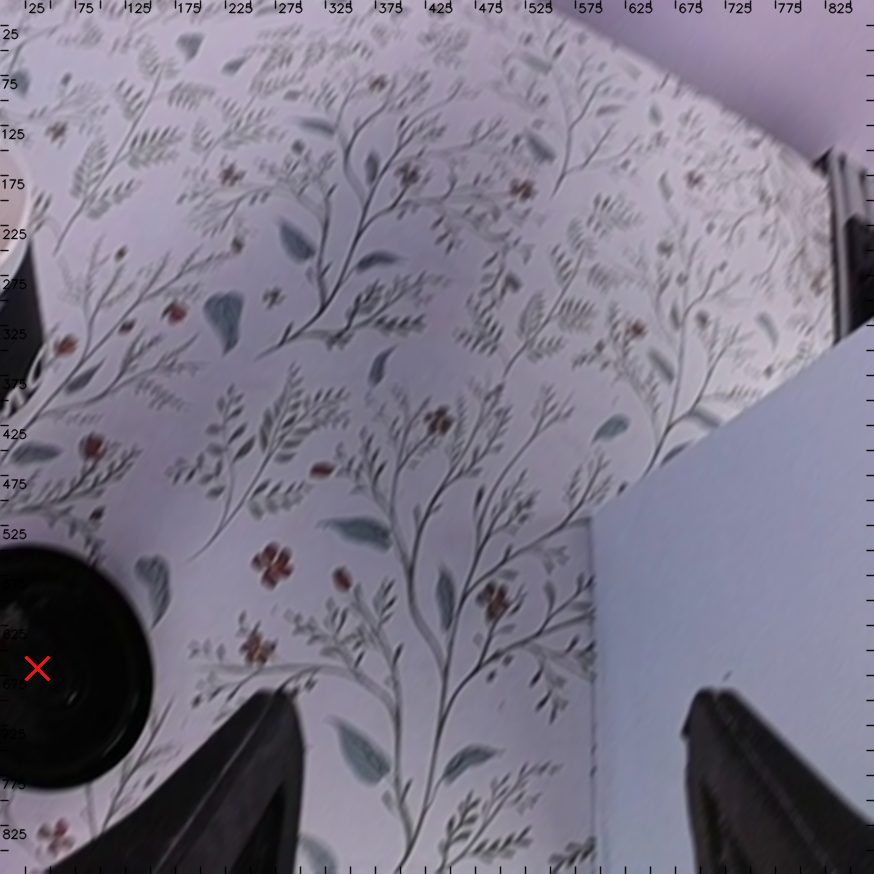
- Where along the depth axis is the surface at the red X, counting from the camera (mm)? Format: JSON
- {"result_mm": 206}
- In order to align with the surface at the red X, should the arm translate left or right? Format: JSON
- {"result": "left"}
